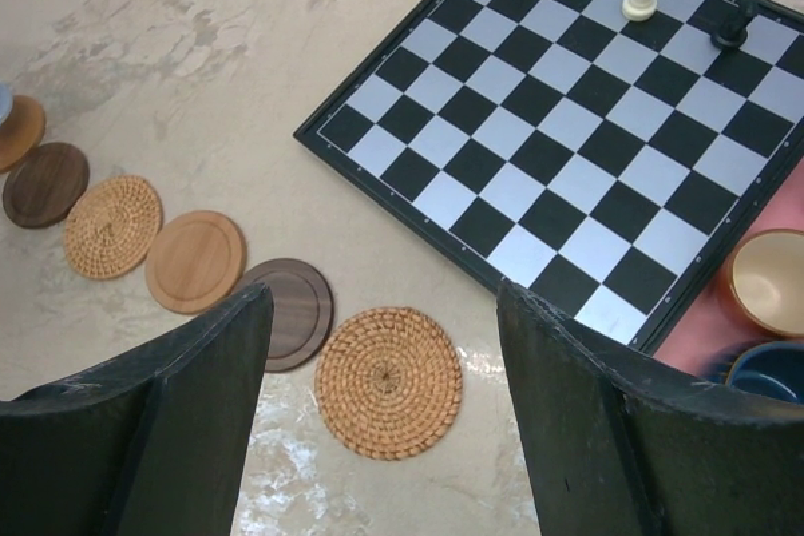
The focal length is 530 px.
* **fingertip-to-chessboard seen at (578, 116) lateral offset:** right by 0.148 metres
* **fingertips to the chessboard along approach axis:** 0.242 metres
